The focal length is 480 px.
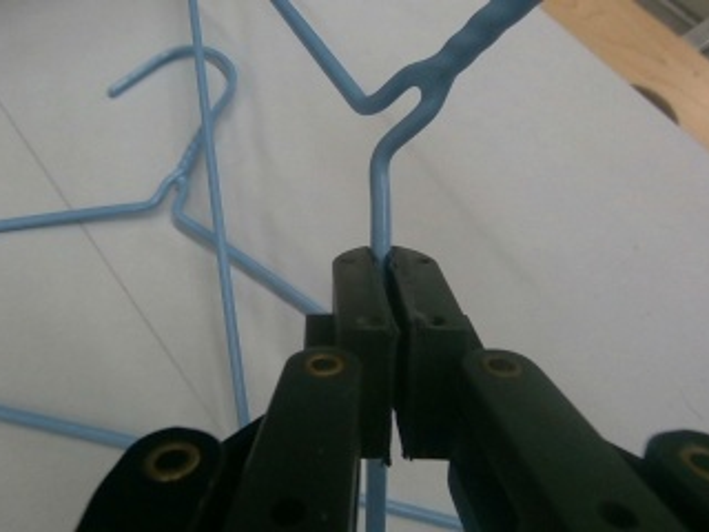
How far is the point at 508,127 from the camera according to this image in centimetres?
26.8

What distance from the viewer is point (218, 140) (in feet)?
0.780

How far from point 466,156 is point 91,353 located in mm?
201

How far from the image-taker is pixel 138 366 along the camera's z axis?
19.1cm

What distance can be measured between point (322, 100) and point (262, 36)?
55 mm

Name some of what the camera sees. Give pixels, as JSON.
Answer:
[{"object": "light-blue wire coat hanger", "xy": [377, 200]}]

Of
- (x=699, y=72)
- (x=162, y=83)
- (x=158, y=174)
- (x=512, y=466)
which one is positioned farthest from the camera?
(x=699, y=72)

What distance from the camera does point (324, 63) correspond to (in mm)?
260

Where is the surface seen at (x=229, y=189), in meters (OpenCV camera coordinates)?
(-0.060, -0.037, 0.228)

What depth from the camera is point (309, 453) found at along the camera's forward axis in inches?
2.18

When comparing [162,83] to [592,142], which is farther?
[592,142]

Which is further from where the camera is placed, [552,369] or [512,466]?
[552,369]

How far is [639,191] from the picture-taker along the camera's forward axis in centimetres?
26.4

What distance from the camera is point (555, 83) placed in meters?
0.286

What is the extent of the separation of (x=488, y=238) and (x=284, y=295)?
103 mm

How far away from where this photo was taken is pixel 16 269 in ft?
0.653

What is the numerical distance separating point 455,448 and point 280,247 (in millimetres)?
156

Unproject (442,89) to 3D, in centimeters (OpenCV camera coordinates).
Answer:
(2.1, -4.3, 11.8)
